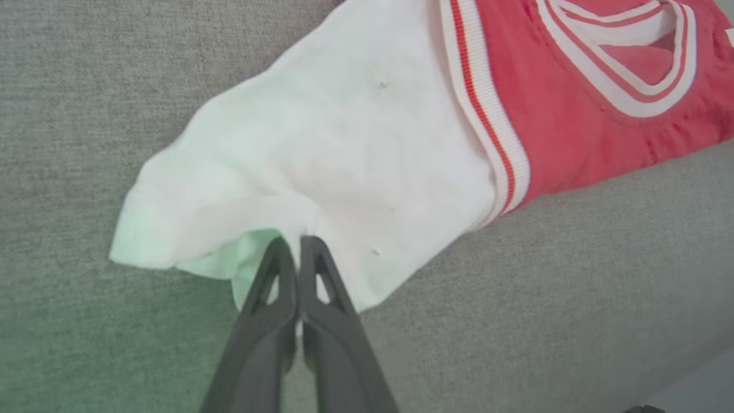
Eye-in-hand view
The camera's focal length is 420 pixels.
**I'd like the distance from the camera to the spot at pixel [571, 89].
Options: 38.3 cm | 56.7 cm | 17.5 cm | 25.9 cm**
17.5 cm

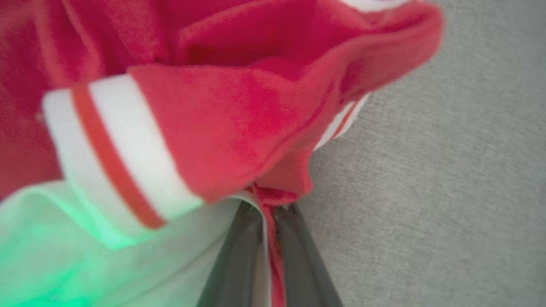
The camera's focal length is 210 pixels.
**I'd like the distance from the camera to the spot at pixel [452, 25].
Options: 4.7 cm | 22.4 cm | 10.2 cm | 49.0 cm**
10.2 cm

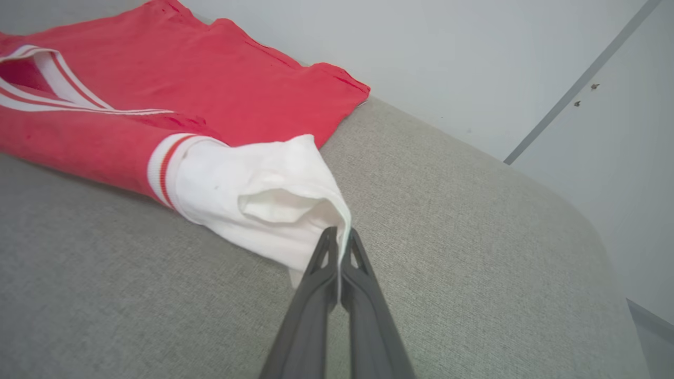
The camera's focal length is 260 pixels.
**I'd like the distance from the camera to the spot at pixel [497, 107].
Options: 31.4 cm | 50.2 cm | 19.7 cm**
50.2 cm

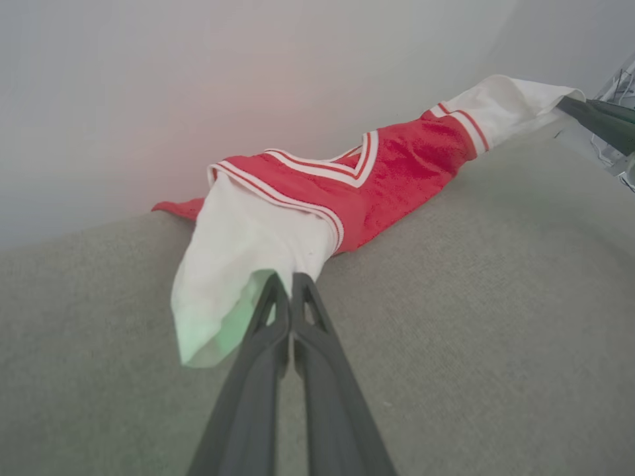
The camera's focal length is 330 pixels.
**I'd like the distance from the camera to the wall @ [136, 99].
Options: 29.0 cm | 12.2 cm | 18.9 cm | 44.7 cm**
29.0 cm

